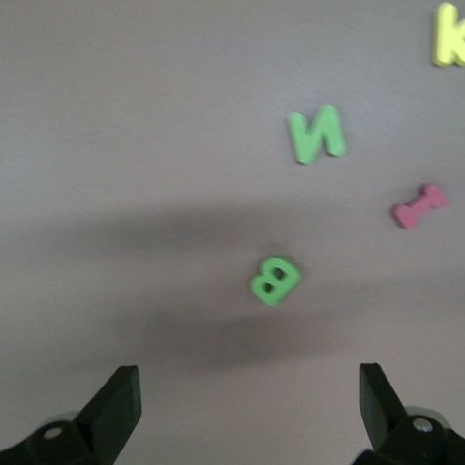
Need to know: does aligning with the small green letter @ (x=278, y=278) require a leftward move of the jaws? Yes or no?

No.

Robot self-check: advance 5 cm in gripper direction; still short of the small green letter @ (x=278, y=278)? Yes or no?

Yes.

